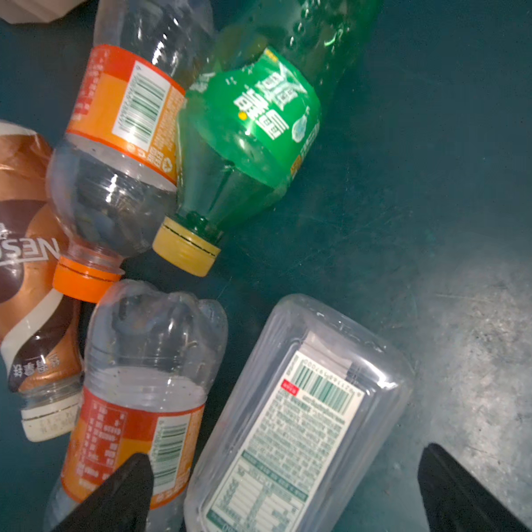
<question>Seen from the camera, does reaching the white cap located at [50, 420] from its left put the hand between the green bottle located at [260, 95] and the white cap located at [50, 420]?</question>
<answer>no</answer>
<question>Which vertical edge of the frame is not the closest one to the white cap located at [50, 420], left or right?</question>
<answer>right</answer>
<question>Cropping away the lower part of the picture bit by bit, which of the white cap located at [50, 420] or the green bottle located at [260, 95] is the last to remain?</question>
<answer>the green bottle</answer>
